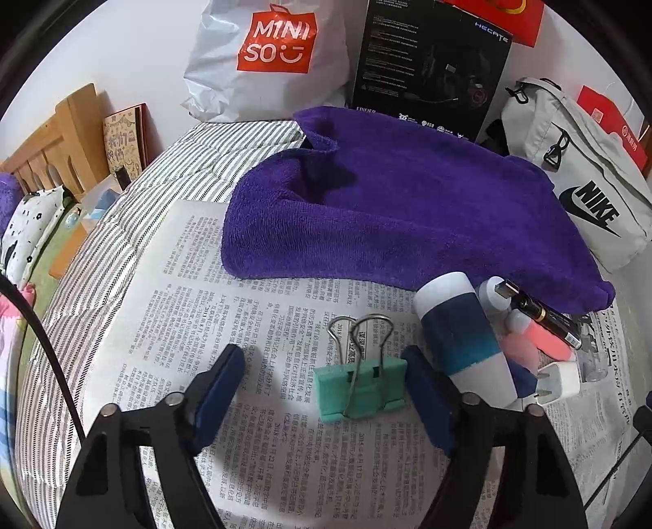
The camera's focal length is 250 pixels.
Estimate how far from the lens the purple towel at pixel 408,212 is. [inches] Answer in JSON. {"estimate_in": 7.4}
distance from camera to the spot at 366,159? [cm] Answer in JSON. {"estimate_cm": 23.0}
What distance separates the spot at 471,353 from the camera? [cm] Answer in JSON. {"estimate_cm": 9.7}
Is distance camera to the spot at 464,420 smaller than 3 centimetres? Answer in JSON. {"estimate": false}
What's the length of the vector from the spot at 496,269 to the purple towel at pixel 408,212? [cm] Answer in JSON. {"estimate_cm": 8.5}
